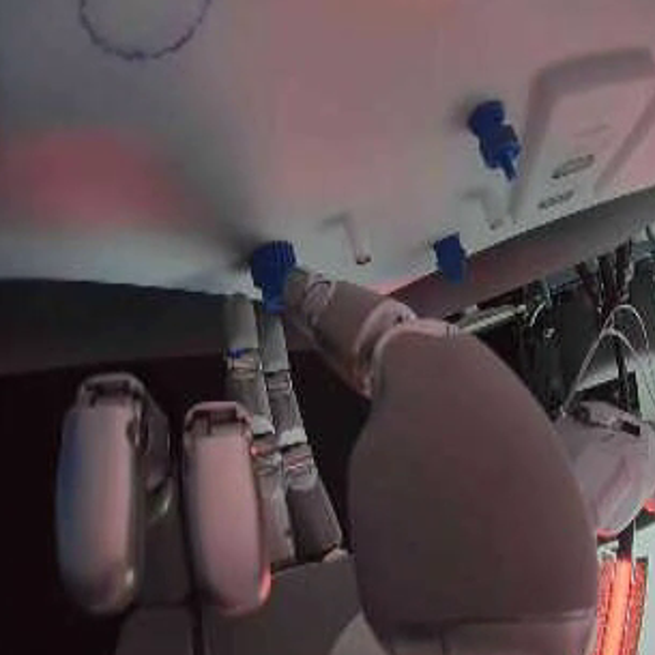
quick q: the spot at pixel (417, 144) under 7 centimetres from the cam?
No
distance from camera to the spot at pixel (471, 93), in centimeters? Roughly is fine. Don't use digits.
Eight centimetres
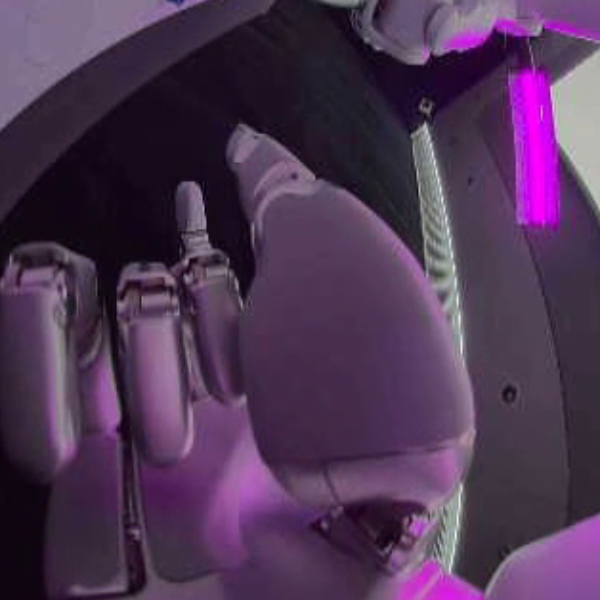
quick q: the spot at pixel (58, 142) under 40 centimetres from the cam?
Yes
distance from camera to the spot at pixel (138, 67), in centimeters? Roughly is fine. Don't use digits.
Twenty-three centimetres
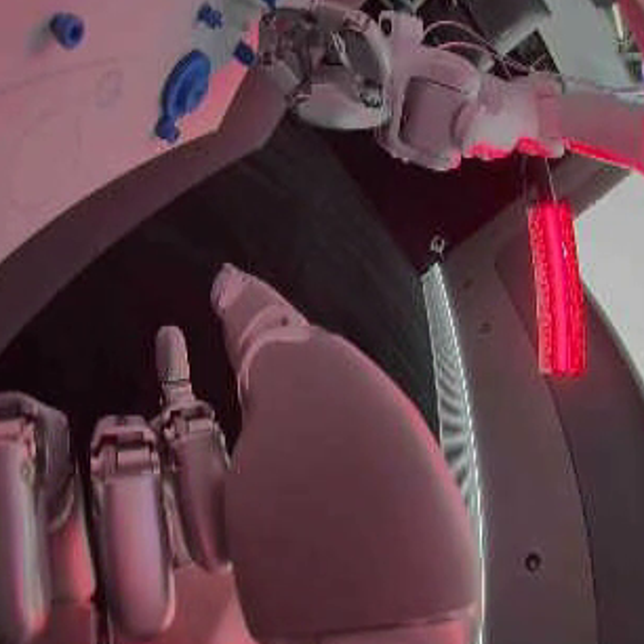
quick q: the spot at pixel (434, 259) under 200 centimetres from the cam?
No
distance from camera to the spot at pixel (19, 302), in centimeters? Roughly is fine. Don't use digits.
Sixteen centimetres
